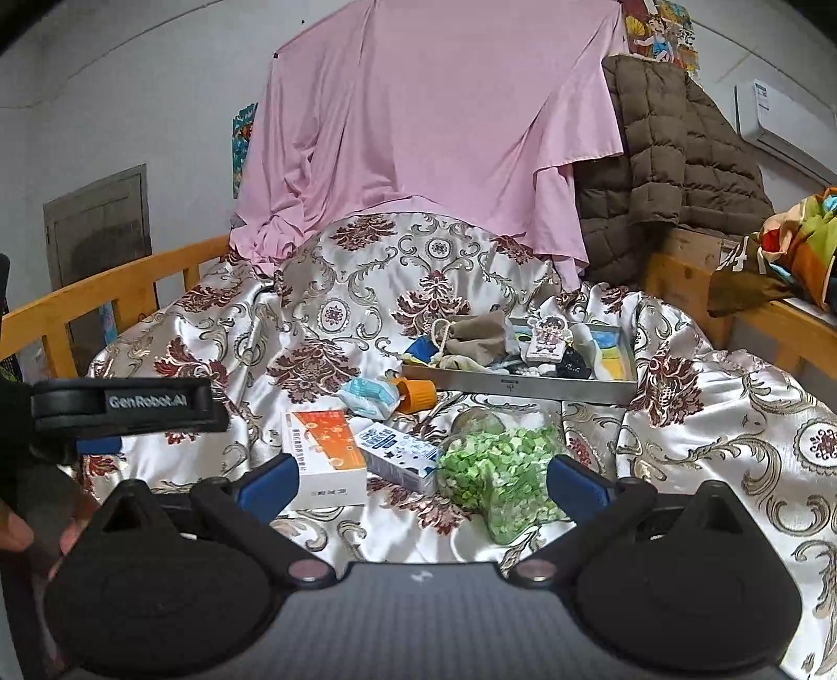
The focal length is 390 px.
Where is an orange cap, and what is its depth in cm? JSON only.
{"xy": [419, 395], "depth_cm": 50.9}
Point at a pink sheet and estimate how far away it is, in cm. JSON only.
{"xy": [434, 131], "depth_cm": 108.7}
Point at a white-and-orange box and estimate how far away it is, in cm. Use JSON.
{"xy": [325, 453], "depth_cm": 36.5}
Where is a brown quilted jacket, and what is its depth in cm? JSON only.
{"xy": [675, 173], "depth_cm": 63.0}
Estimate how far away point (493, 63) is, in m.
0.994
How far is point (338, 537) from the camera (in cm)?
30.8
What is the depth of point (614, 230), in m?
0.818
